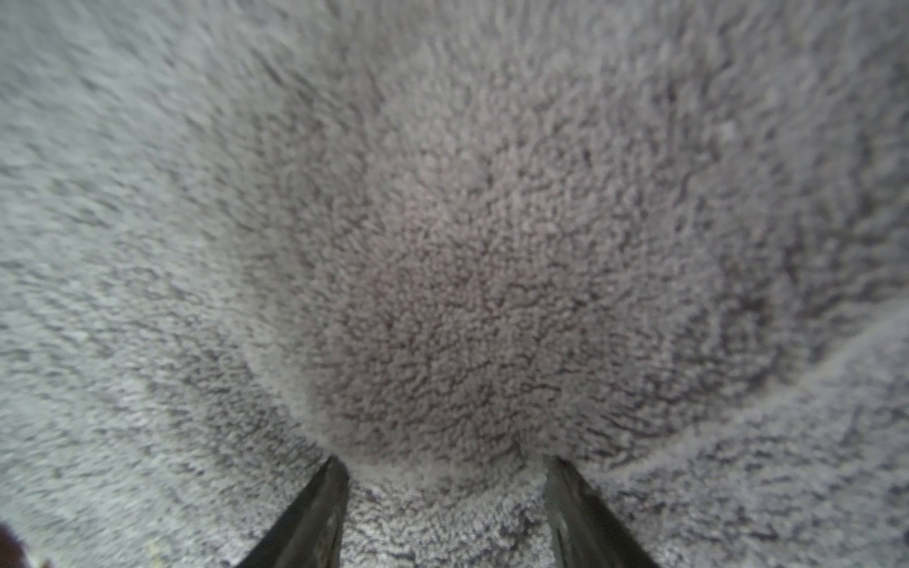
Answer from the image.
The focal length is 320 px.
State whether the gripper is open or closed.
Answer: The gripper is open.
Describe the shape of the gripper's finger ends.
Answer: They taper to narrow tips.
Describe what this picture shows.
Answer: A close-up view of soft, fuzzy grey fabric with gentle folds, with two dark gripper fingers reaching in from the bottom edge.
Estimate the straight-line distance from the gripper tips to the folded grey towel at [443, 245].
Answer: 6.1cm.
